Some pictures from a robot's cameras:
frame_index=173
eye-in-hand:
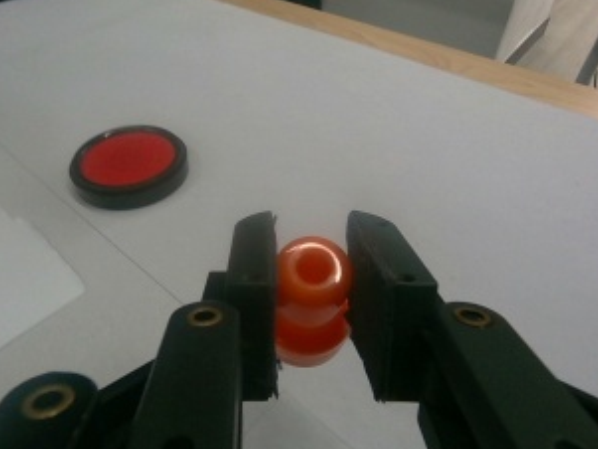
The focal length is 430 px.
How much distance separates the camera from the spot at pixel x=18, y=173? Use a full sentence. The camera sees the spot at pixel x=18, y=173 at a depth of 10.1 inches.
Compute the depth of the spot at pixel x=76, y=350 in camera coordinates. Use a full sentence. The spot at pixel x=76, y=350 sits 6.8 inches from the camera.
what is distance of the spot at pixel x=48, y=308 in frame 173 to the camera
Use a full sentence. The spot at pixel x=48, y=308 in frame 173 appears at a camera distance of 7.4 inches.
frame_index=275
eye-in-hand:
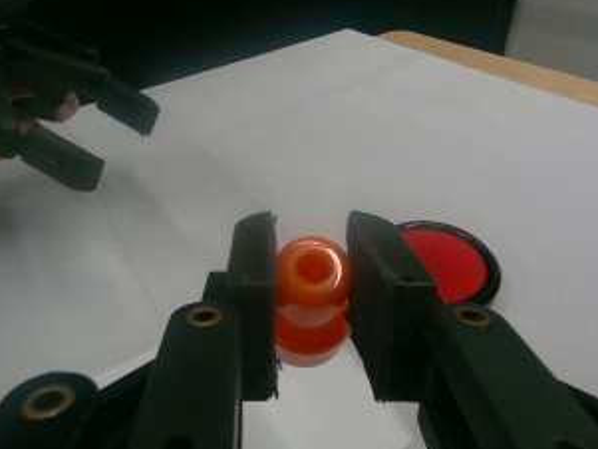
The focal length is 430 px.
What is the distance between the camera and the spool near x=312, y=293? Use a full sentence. By my estimate, the spool near x=312, y=293 is 3.7 inches from the camera.
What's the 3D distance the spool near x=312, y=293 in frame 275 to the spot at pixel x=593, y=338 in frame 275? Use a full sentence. Measured in 3D, the distance from the spool near x=312, y=293 in frame 275 to the spot at pixel x=593, y=338 in frame 275 is 7.0 inches.
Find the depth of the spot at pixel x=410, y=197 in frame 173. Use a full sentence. By my estimate, the spot at pixel x=410, y=197 in frame 173 is 9.8 inches from the camera.
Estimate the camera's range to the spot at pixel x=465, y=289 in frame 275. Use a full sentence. Relative to the camera, the spot at pixel x=465, y=289 in frame 275 sits at a depth of 8.5 inches.
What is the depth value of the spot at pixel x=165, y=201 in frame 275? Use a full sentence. From where the picture was taken, the spot at pixel x=165, y=201 in frame 275 is about 12.3 inches away.
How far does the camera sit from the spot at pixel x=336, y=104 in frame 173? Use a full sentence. From the lens, the spot at pixel x=336, y=104 in frame 173 is about 12.7 inches away.
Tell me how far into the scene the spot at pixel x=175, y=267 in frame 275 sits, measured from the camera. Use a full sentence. Seen from the camera, the spot at pixel x=175, y=267 in frame 275 lies at a depth of 10.2 inches.
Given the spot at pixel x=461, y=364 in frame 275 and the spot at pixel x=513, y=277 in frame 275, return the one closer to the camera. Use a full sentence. Comparing how far the spot at pixel x=461, y=364 in frame 275 and the spot at pixel x=513, y=277 in frame 275 are from the camera, the nearer is the spot at pixel x=461, y=364 in frame 275.
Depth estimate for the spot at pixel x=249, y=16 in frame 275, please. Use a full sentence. The range from the camera to the spot at pixel x=249, y=16 in frame 275 is 27.6 inches.
